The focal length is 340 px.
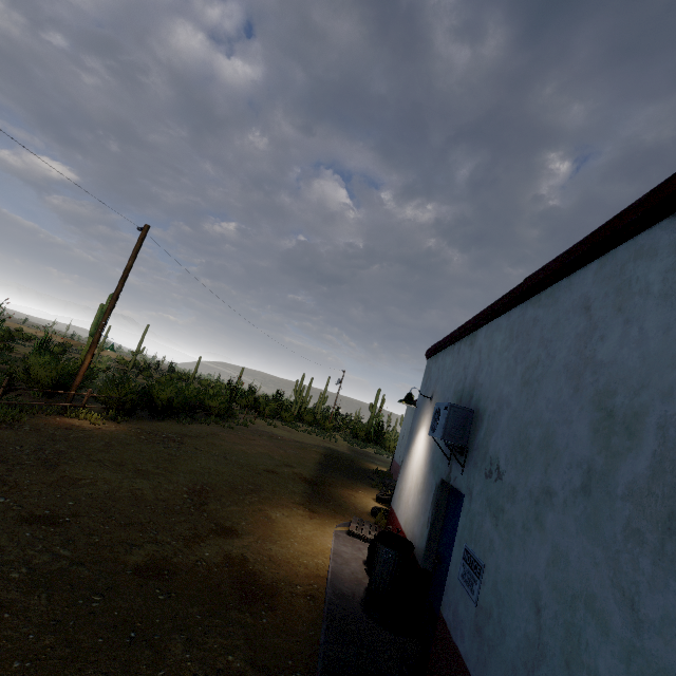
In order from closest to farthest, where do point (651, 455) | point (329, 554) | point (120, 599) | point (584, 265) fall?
point (651, 455), point (584, 265), point (120, 599), point (329, 554)

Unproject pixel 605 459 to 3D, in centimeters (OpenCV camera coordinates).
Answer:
(188, 86, 237)

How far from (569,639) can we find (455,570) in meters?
2.09

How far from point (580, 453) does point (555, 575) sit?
918 mm

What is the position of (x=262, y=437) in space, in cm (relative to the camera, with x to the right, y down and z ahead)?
(-435, 574, 1945)

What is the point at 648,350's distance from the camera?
90.0 inches

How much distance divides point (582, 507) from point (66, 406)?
48.8ft

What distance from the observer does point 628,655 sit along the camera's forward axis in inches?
72.2

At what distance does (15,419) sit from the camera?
970 centimetres

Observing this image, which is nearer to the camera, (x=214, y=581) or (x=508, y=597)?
(x=508, y=597)

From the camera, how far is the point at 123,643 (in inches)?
134

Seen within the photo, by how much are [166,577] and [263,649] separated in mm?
1675

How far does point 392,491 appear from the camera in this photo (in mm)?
13594

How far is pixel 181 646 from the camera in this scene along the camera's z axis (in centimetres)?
354

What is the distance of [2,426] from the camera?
8945mm

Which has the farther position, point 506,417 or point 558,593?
point 506,417

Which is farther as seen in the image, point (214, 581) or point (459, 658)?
point (214, 581)

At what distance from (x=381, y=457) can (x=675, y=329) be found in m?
31.1

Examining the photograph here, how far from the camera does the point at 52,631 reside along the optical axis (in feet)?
10.7

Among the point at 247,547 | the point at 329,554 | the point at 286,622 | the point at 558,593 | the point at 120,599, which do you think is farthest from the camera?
the point at 329,554

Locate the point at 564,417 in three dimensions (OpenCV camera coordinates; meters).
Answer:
(1.97, 0.69, 2.94)

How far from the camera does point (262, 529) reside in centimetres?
697

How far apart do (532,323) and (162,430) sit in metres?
14.4
